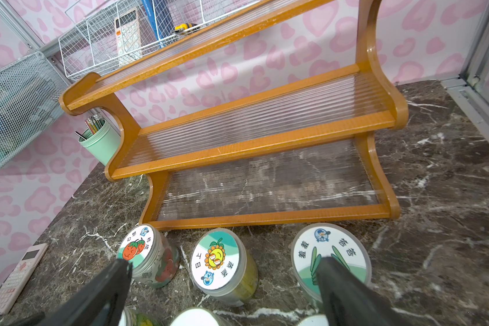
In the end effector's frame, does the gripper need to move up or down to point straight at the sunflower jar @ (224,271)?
down

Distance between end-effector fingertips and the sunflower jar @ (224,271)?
0.203 m

